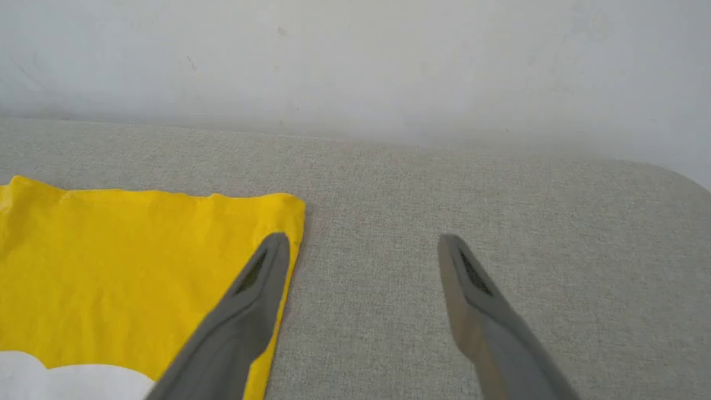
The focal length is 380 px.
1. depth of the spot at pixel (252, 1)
The camera sees the spot at pixel (252, 1) at a depth of 380 millimeters.
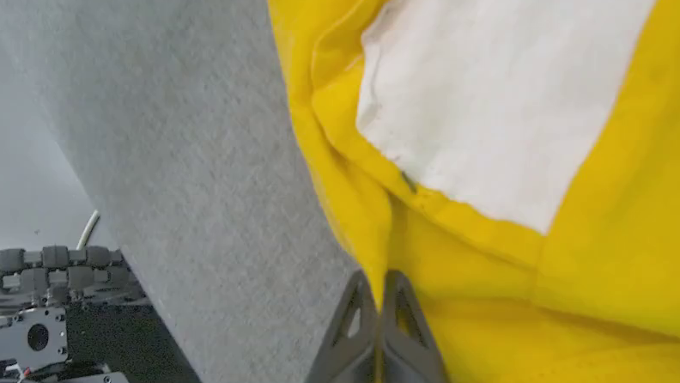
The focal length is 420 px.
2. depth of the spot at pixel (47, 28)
The camera sees the spot at pixel (47, 28) at a depth of 170 millimeters.
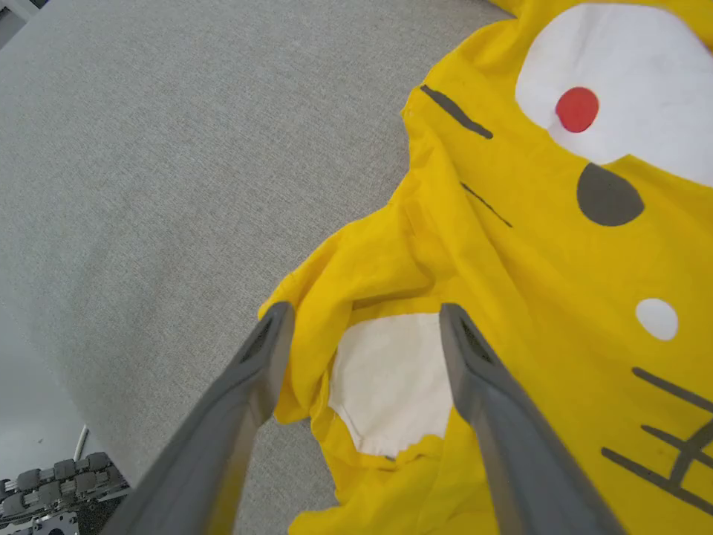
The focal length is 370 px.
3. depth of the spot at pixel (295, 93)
The camera sees the spot at pixel (295, 93) at a depth of 232 millimeters.
